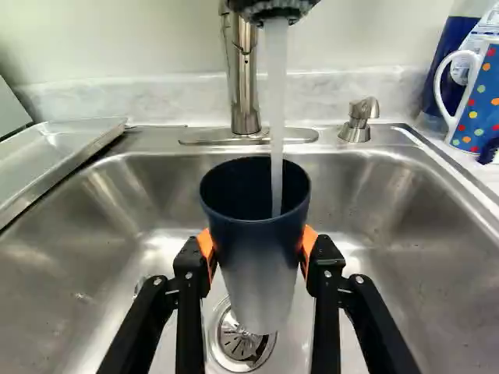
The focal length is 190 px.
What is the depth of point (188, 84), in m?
0.372
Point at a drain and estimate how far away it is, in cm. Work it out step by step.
Pixel: (239, 351)
Opposite edges: (212, 323), (264, 361)
Size in the image = sqrt((264 - 212)^2 + (361 - 323)^2) = 64 px
Actual size ≈ 10.0 cm
Distance = focal length * actual size / size in the image = 190 * 10.0 / 64 = 29.7 cm
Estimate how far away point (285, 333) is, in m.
0.297
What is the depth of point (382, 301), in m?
0.105
